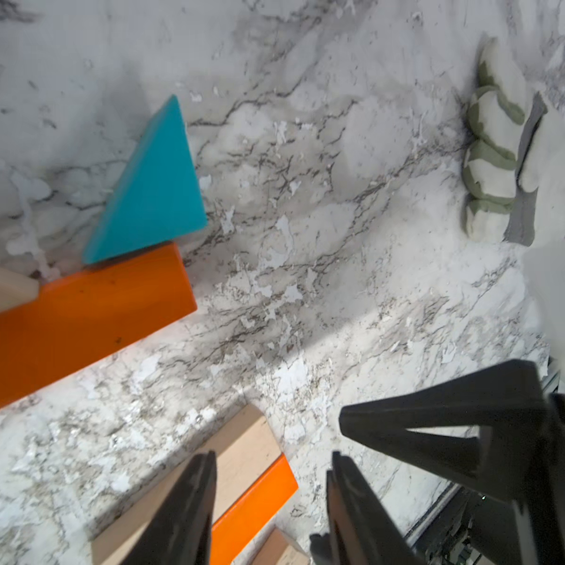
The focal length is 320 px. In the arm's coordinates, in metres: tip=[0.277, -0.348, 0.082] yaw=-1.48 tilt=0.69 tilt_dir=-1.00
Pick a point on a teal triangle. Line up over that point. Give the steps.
Teal triangle: at (156, 206)
Going straight down, the gripper lands at: (185, 383)
Offset right in the picture ≈ -0.020 m
Offset up in the picture ≈ 0.072 m
Picture right, in the arm's axes = (cos(yaw), sin(yaw)) = (cos(-1.48), sin(-1.48)) = (0.091, -0.996)
Picture up, in the arm's axes = (-sin(yaw), cos(yaw)) = (0.996, 0.091)
Move = offset right * picture right + offset up * picture up = -0.020 * (0.091, -0.996) + 0.072 * (0.996, 0.091) = (0.070, 0.026) m
Goal = tip + move = (0.277, -0.348) + (0.070, 0.026) = (0.347, -0.322) m
Length of the move = sqrt(0.070^2 + 0.026^2) = 0.075 m
Lined up already (within 0.02 m)? 0.075 >= 0.02, so no
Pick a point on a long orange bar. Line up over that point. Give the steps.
Long orange bar: at (243, 520)
Going straight down, the gripper lands at: (185, 383)
Offset right in the picture ≈ 0.022 m
Offset up in the picture ≈ -0.071 m
Picture right, in the arm's axes = (cos(yaw), sin(yaw)) = (cos(-1.48), sin(-1.48)) = (0.091, -0.996)
Picture up, in the arm's axes = (-sin(yaw), cos(yaw)) = (0.996, 0.091)
Move = offset right * picture right + offset up * picture up = 0.022 * (0.091, -0.996) + (-0.071) * (0.996, 0.091) = (-0.069, -0.028) m
Goal = tip + move = (0.277, -0.348) + (-0.069, -0.028) = (0.208, -0.376) m
Length of the move = sqrt((-0.069)^2 + (-0.028)^2) = 0.074 m
Lined up already (within 0.02 m)? 0.074 >= 0.02, so no
